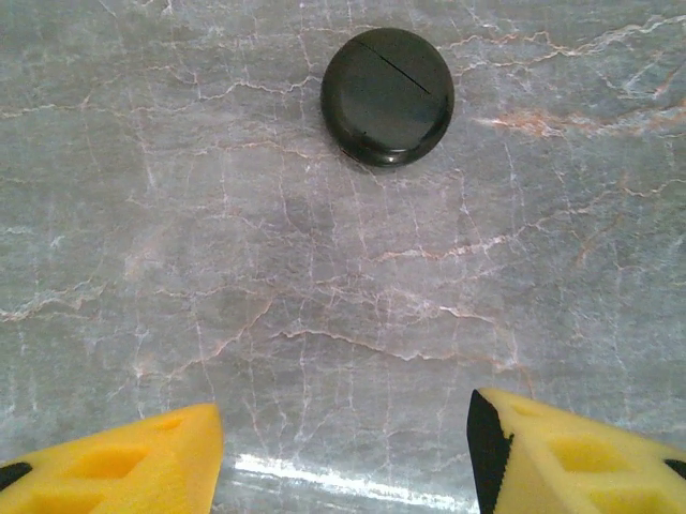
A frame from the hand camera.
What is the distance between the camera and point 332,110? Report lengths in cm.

Somewhere near 15.0 cm.

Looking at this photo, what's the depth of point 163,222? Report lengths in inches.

That's 6.4 in.

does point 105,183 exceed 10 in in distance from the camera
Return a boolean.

false

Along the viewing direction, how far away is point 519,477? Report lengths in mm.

64 mm from the camera.

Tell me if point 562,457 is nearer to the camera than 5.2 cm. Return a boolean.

false

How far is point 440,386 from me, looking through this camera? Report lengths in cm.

Its depth is about 17.8 cm.

